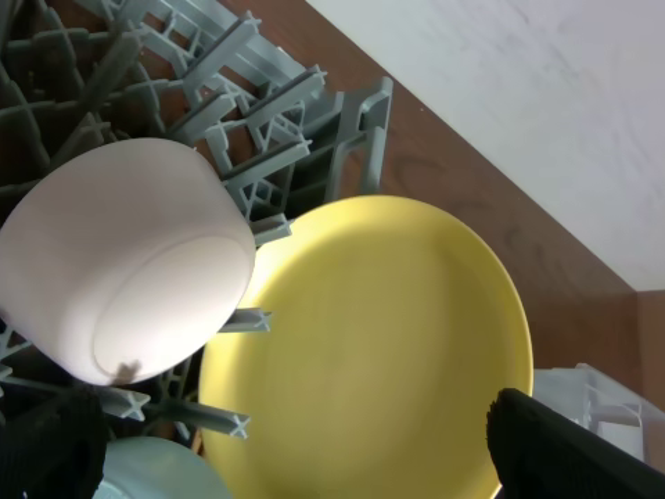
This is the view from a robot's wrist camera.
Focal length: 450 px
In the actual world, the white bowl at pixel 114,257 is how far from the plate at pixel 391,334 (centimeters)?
About 15.0 cm apart.

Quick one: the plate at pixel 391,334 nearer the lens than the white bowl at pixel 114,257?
no

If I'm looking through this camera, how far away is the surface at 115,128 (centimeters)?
Estimated at 26.7 cm.

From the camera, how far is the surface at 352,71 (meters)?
About 0.463 m from the camera.

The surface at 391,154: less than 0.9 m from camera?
yes

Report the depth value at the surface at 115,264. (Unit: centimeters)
Maybe 15.8 cm.

